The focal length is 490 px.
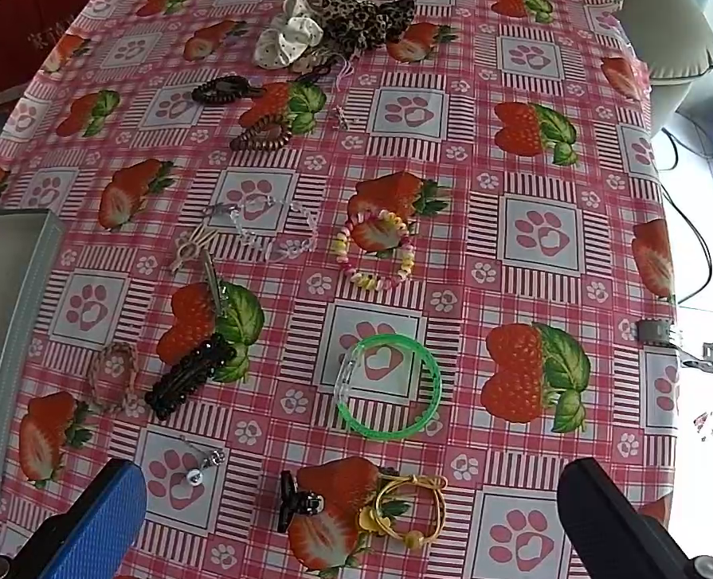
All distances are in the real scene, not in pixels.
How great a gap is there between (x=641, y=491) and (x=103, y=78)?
0.729 meters

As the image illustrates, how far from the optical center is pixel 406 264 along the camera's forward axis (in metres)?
0.381

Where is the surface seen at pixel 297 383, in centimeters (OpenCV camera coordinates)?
(-4.3, 6.8, 35.1)

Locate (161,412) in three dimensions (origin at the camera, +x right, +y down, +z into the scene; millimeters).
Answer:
(-147, 91, 340)

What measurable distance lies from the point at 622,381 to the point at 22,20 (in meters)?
1.545

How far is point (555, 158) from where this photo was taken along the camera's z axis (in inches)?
16.68

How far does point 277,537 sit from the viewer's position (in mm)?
304

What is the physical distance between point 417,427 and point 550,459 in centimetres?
10.0

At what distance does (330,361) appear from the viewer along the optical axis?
1.167 feet

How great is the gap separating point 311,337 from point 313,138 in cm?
19.8

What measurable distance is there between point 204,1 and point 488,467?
677 mm

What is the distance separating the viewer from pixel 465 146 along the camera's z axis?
0.436 meters

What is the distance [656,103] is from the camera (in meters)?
0.720

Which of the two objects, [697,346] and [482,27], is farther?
[482,27]

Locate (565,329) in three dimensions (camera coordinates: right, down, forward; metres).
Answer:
(0.161, 0.029, 0.355)

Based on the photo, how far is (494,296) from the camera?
0.369 m

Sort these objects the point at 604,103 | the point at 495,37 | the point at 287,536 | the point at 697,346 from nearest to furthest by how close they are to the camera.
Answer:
the point at 287,536
the point at 697,346
the point at 604,103
the point at 495,37

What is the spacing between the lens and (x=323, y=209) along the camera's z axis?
16.28 inches

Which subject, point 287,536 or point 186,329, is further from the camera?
point 186,329

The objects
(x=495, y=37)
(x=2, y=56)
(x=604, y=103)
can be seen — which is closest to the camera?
(x=604, y=103)

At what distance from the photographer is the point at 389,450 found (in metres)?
0.326

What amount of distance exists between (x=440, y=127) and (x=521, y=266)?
0.526ft
